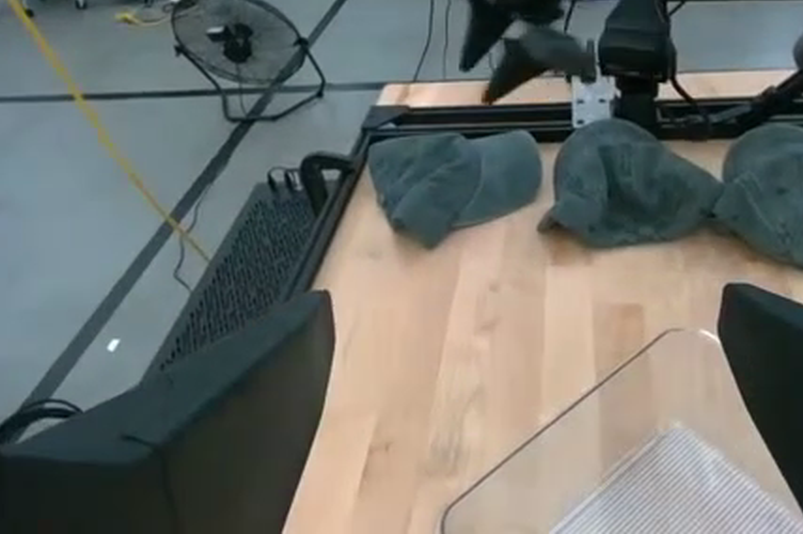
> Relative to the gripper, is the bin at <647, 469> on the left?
No
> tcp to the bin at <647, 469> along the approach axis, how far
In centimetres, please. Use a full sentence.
Along the gripper's pointing direction, the bin at <647, 469> lies ahead of the fingertips by 27.4 centimetres.
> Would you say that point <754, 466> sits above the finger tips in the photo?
No.
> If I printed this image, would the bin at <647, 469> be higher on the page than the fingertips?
No.
